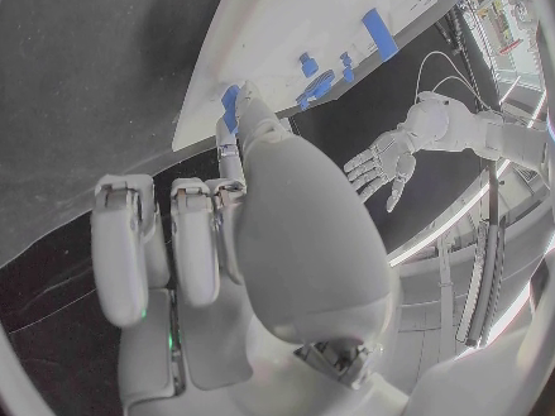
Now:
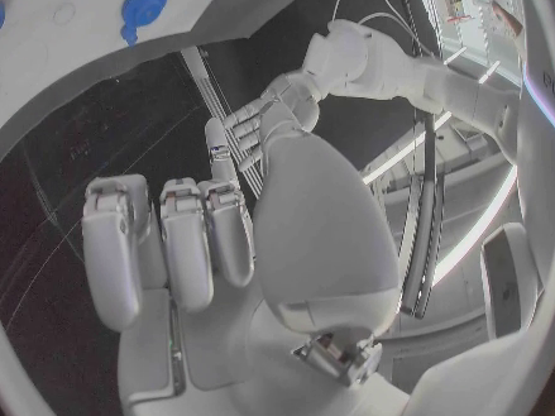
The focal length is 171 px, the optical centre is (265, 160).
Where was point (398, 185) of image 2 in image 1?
[464, 242]
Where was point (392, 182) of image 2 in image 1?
[457, 239]
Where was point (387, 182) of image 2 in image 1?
[452, 239]
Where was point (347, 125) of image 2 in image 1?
[417, 179]
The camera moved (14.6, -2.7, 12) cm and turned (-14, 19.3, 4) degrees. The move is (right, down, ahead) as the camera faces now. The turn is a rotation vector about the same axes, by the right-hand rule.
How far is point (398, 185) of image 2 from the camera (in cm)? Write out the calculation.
Match in image 1: (464, 242)
Lens distortion: too large to triangulate
Estimated depth ≈ 284.3 cm
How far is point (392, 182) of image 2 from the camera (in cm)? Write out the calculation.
Match in image 1: (457, 239)
Lens distortion: too large to triangulate
Estimated depth ≈ 294.0 cm
